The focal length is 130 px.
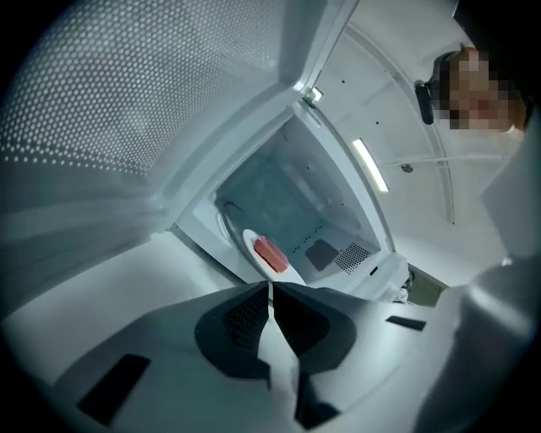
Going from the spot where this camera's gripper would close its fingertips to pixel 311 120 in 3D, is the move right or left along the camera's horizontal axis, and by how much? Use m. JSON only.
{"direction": "right", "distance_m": 0.043}

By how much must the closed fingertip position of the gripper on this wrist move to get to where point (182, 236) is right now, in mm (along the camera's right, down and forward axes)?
(-138, -25, 54)

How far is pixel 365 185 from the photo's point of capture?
0.159 meters

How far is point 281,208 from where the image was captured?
404mm

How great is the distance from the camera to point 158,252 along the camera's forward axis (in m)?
0.113

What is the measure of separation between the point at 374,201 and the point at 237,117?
0.215 metres

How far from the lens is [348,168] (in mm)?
151

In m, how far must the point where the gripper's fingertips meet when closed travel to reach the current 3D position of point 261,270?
0.061

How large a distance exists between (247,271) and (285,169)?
0.292m

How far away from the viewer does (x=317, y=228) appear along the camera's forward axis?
41.6 cm

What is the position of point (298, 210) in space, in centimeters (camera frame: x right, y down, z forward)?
(9.4, -2.3, 41.1)

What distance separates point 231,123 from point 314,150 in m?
0.123

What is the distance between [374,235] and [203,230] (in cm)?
27.3

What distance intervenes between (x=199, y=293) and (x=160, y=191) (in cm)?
11.4

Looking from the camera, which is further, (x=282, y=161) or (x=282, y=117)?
(x=282, y=161)

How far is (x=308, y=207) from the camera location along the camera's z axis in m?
0.410

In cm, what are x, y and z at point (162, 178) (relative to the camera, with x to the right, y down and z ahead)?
(-7.9, -2.8, 7.5)

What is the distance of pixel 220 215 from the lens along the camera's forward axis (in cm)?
20.6

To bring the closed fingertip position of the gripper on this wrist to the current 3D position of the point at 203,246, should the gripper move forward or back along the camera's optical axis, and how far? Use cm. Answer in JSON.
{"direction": "forward", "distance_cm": 4.2}

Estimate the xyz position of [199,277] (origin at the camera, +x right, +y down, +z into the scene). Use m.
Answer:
(-0.088, 0.076, 0.138)

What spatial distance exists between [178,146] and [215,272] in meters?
0.162

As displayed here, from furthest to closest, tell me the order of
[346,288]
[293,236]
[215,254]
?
[293,236]
[346,288]
[215,254]

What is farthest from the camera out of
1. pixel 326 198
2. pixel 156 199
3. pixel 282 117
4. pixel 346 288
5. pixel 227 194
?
pixel 227 194

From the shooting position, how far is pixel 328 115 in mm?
128

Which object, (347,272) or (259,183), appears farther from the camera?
(259,183)

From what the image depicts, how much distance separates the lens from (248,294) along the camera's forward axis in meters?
0.081

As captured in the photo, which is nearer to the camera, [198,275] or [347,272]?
[198,275]
